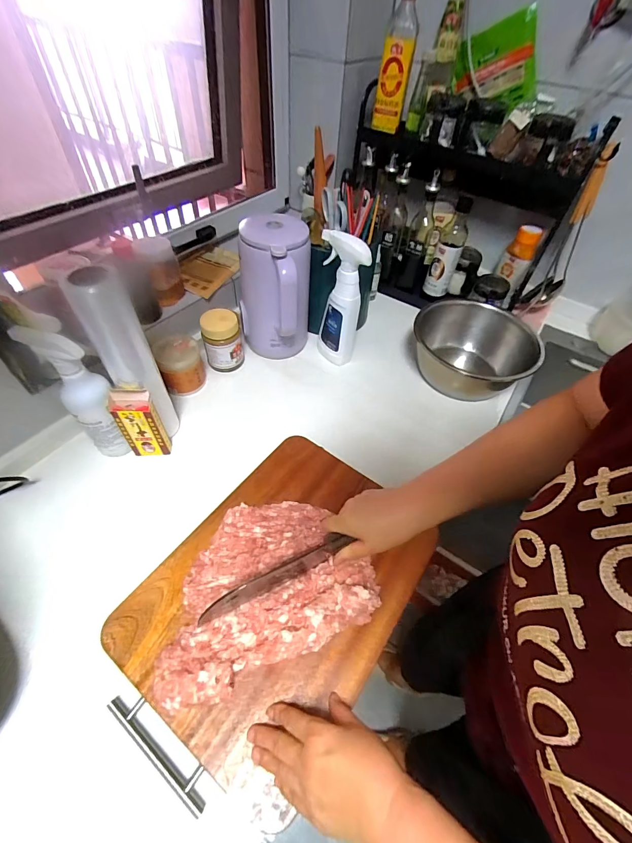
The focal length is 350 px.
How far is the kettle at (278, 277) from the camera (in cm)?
70.5
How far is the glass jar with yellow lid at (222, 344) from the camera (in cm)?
73.0
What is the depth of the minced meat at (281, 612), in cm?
46.3
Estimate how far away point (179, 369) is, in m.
0.648
